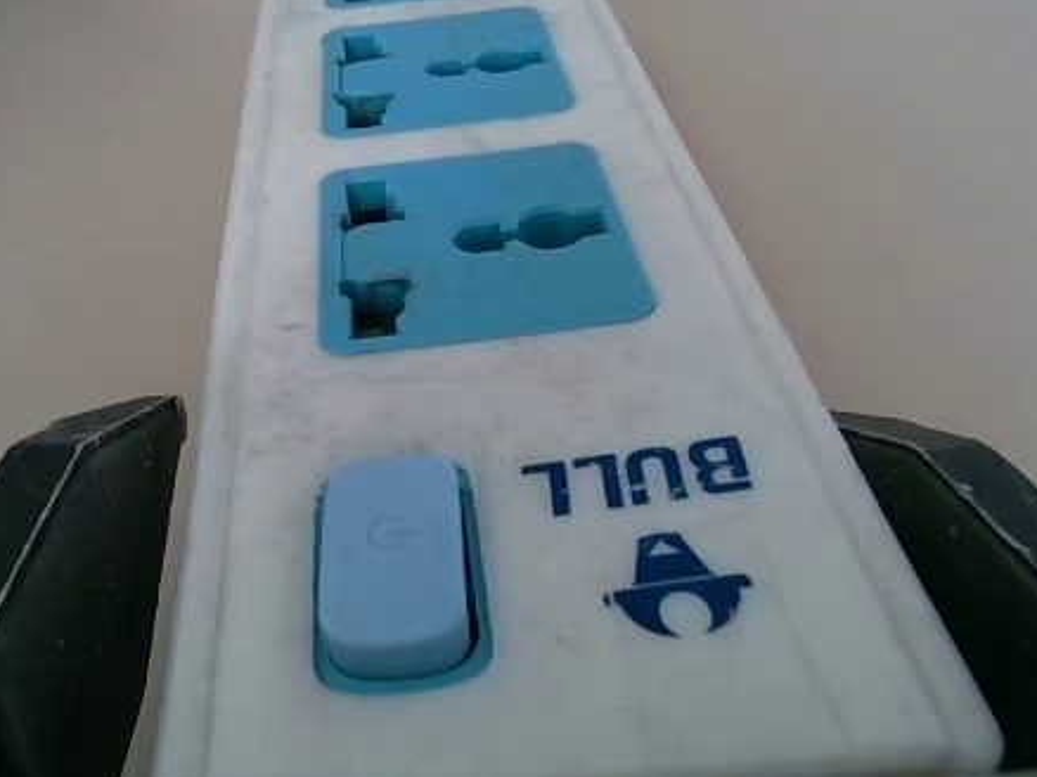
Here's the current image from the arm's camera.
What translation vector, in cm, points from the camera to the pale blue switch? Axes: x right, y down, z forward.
(0.0, 1.6, 6.9)

